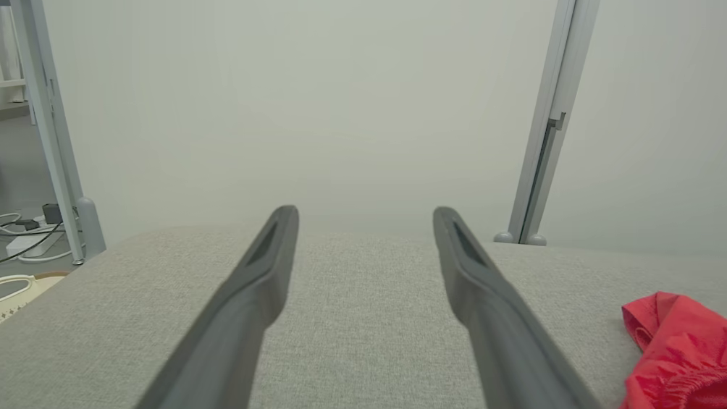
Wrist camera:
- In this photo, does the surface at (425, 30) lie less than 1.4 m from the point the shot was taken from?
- Yes.
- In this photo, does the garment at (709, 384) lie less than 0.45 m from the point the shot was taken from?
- Yes.
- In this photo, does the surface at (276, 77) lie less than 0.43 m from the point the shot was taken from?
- No.
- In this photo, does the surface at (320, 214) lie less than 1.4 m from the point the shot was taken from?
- Yes.
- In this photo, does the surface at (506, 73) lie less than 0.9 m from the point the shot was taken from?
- Yes.
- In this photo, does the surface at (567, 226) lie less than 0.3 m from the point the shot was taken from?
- No.
